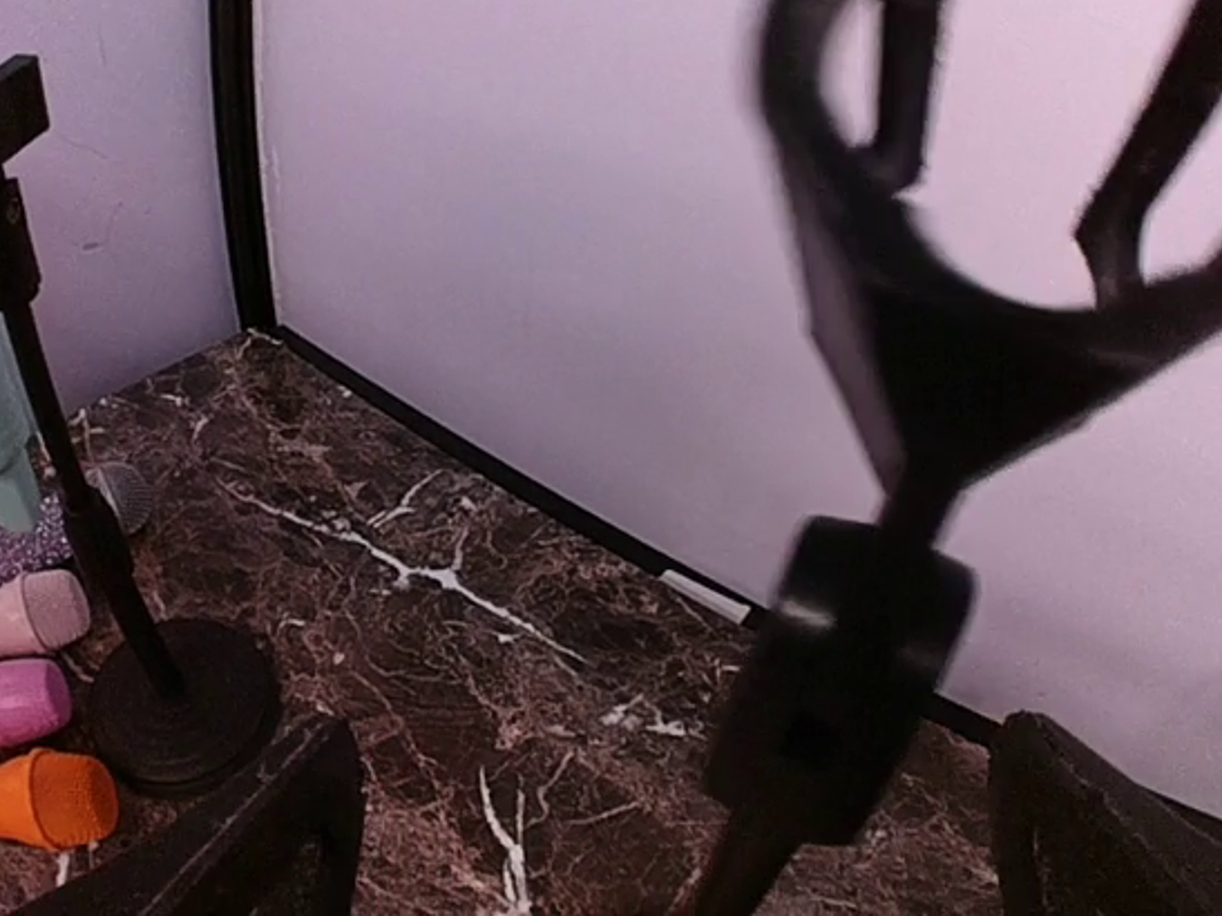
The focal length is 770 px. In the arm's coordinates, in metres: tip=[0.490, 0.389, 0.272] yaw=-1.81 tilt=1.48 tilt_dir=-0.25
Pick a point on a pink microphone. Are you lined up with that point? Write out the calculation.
Pink microphone: at (41, 691)
Going straight down, the gripper lands: below the image
Error right in the image ≈ -0.285 m
Error up in the image ≈ 0.095 m
Image right, in the arm's axes = (cos(yaw), sin(yaw)) = (cos(-1.81), sin(-1.81)) = (-0.237, -0.972)
Image up, in the arm's axes = (-sin(yaw), cos(yaw)) = (0.972, -0.237)
Move = error right · image right + error up · image up = -0.285 · (-0.237, -0.972) + 0.095 · (0.972, -0.237) = (0.160, 0.255) m
Target = tip + move = (0.490, 0.389) + (0.160, 0.255) = (0.650, 0.644) m
Length of the move = √(0.160² + 0.255²) = 0.301 m
Lined up (within 0.02 m)? 0.301 ≥ 0.02, so no
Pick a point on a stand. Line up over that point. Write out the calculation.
Stand: at (186, 693)
Going straight down, the gripper lands: below the image
Error right in the image ≈ -0.215 m
Error up in the image ≈ 0.132 m
Image right, in the arm's axes = (cos(yaw), sin(yaw)) = (cos(-1.81), sin(-1.81)) = (-0.237, -0.972)
Image up, in the arm's axes = (-sin(yaw), cos(yaw)) = (0.972, -0.237)
Move = error right · image right + error up · image up = -0.215 · (-0.237, -0.972) + 0.132 · (0.972, -0.237) = (0.179, 0.178) m
Target = tip + move = (0.490, 0.389) + (0.179, 0.178) = (0.669, 0.567) m
Length of the move = √(0.179² + 0.178²) = 0.252 m
Lined up before the move (within 0.02 m)? 0.252 ≥ 0.02, so no
